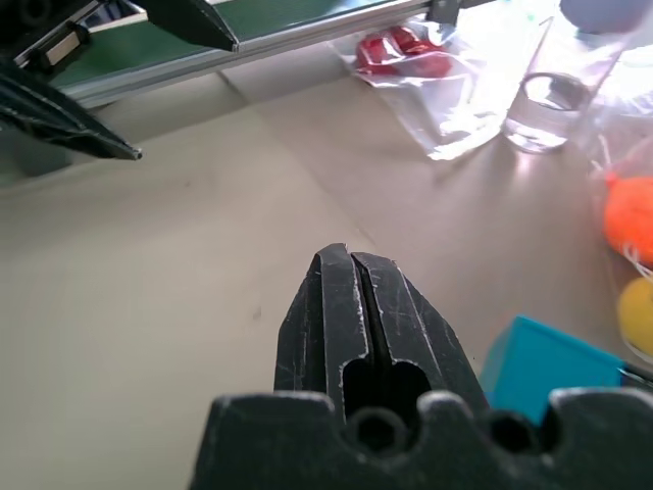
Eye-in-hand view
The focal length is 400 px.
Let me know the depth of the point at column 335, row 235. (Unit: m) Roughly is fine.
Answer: around 0.31 metres
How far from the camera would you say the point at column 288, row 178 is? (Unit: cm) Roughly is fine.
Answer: around 36 centimetres
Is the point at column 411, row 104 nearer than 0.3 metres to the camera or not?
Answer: no
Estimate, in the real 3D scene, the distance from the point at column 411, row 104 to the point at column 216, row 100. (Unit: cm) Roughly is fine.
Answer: around 21 centimetres
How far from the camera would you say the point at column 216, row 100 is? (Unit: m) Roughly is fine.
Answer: around 0.43 metres
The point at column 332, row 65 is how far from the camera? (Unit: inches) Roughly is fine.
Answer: around 18 inches
